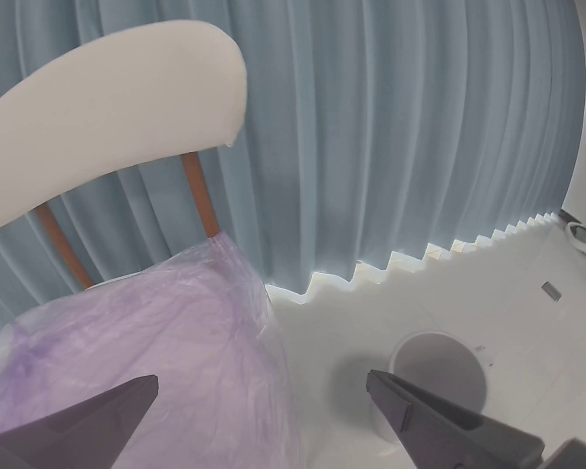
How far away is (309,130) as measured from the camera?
1.827 feet

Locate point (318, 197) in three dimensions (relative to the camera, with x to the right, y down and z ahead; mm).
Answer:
(79, -113, 698)

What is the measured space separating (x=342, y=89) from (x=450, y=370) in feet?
2.424

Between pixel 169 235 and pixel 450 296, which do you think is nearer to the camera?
pixel 169 235

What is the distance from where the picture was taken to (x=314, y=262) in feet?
2.665

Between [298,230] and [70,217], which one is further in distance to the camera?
[298,230]

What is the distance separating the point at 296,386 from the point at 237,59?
2.309 feet

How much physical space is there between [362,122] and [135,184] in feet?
1.881

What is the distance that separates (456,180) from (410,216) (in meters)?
0.261

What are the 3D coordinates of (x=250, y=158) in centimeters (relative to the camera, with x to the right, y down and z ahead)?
(-10.6, -19.9, 57.1)

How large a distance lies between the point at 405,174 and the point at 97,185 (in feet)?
2.814

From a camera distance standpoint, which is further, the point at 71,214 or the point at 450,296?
the point at 450,296

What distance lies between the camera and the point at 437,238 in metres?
0.988

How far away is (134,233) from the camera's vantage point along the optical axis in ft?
1.627

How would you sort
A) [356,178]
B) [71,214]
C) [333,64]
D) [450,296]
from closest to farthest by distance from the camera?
[71,214]
[333,64]
[356,178]
[450,296]

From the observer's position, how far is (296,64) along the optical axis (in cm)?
43.4

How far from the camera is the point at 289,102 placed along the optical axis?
1.587ft

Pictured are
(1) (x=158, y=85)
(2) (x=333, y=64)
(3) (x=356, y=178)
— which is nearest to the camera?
(1) (x=158, y=85)

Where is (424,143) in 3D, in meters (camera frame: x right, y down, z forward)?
(0.461, -0.322, 0.721)

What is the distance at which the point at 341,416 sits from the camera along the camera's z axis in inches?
18.76

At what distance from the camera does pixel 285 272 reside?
75.7cm

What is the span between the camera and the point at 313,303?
0.805 m

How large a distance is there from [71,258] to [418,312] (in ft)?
3.352
